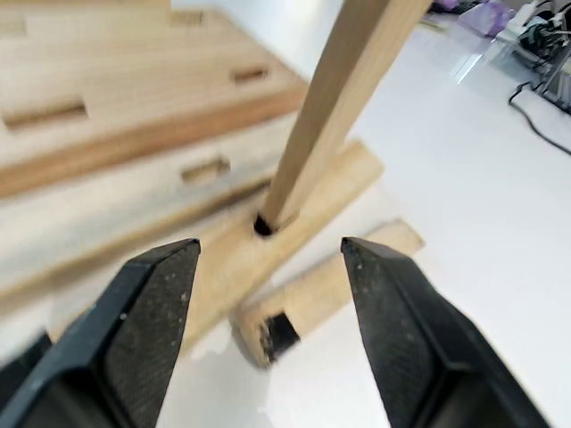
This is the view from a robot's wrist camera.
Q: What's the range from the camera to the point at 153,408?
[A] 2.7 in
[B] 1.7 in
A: A
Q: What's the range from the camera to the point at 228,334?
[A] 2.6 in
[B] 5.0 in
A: B
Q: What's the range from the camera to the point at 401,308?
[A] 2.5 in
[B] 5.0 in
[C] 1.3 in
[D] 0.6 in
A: A
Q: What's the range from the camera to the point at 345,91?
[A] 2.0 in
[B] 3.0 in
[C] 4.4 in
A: B
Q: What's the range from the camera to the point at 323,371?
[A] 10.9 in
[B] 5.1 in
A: B
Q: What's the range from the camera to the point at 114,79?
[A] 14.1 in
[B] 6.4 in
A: B
